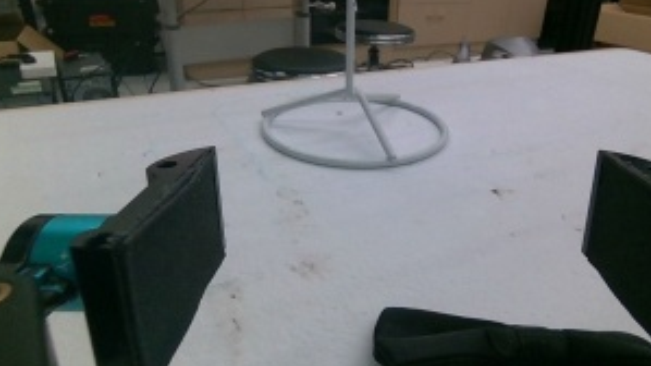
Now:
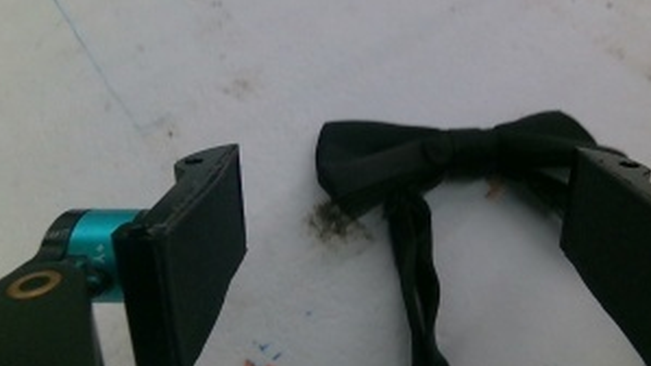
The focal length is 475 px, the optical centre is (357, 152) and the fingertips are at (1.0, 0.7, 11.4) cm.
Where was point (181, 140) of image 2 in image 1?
[243, 304]
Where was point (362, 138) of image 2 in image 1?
[422, 321]
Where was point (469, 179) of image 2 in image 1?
out of view
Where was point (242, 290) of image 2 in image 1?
out of view
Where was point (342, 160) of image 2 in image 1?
[401, 336]
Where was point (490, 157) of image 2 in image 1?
[560, 360]
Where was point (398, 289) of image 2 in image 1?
out of view
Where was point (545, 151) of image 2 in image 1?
[619, 354]
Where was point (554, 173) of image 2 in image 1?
out of view
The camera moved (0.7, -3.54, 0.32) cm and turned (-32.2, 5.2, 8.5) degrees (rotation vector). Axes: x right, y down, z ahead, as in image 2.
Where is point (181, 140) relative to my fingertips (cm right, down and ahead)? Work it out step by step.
In image 1: (243, 304)
Lens distortion: small
Without the rotation = (243, 304) rotated by (32.2, -5.2, -8.5) degrees = (203, 49)
Disparity in y = 49 - 140 = -91 px
Pixels from centre = 49 - 152 = -103 px
Depth = (focal length * move down - pixels from centre * move ahead) / disparity = (475 * (-3.54) - (-103) * 0.32) / (-91) = (-1681.5 - (-32.96)) / (-91) = -1648.54 / (-91) = 18.1 cm
Right of the camera = (x - centre x) * depth / focal length = (181 - 357) * 18.1 / 475 = -6.7 cm
Down from the camera = (y - centre y) * depth / focal length = (140 - 152) * 18.1 / 475 = -0.5 cm
Offset = (right, down, depth) - fingertips = (-6.7, -0.5, 18.1) - (1.0, 0.7, 11.4) = (-7.7, -1.2, 6.7) cm
Is that point where the fingertips would close? no
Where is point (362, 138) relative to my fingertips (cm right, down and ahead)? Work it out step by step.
In image 1: (422, 321)
Lens distortion: small
Without the rotation = (422, 321) rotated by (32.2, -5.2, -8.5) degrees = (380, 38)
Disparity in y = 38 - 138 = -100 px
Pixels from centre = 38 - 152 = -114 px
Depth = (focal length * move down - pixels from centre * move ahead) / disparity = (475 * (-3.54) - (-114) * 0.32) / (-100) = (-1681.5 - (-36.48)) / (-100) = -1645.02 / (-100) = 16.5 cm
Right of the camera = (x - centre x) * depth / focal length = (362 - 357) * 16.5 / 475 = 0.2 cm
Down from the camera = (y - centre y) * depth / focal length = (138 - 152) * 16.5 / 475 = -0.5 cm
Offset = (right, down, depth) - fingertips = (0.2, -0.5, 16.5) - (1.0, 0.7, 11.4) = (-0.8, -1.2, 5.1) cm
Is that point where the fingertips would close? no
